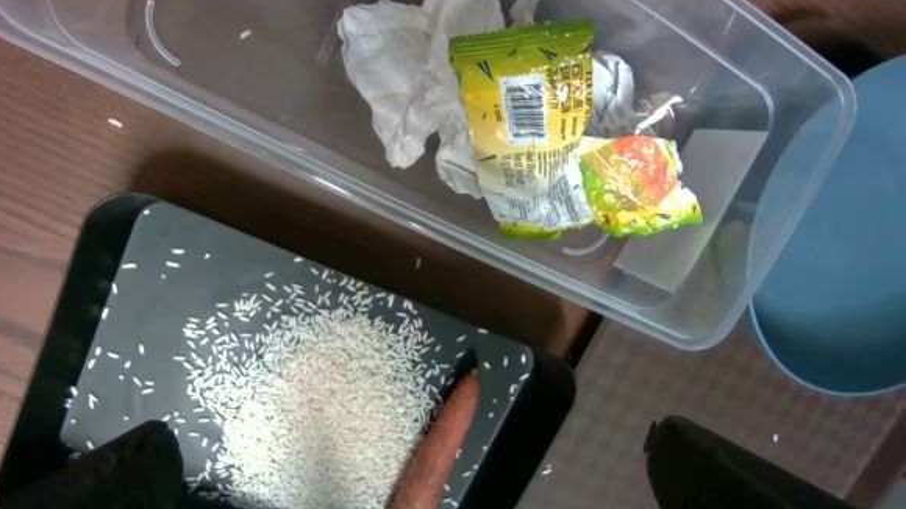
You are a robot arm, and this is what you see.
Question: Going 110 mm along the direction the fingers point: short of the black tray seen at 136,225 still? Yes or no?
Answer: yes

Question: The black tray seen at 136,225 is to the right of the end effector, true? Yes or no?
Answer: no

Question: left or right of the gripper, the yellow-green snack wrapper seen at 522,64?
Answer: right

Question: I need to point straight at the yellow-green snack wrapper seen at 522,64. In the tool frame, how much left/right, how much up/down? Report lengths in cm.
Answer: right 5 cm, then up 6 cm

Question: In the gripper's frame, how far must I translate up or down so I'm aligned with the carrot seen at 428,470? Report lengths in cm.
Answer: down 18 cm

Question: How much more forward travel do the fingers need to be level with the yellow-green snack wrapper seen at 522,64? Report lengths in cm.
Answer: 15 cm

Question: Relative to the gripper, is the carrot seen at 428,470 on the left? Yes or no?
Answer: no

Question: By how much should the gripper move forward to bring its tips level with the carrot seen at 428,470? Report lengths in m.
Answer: 0.15 m

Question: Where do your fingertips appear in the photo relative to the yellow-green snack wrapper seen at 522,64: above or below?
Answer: below

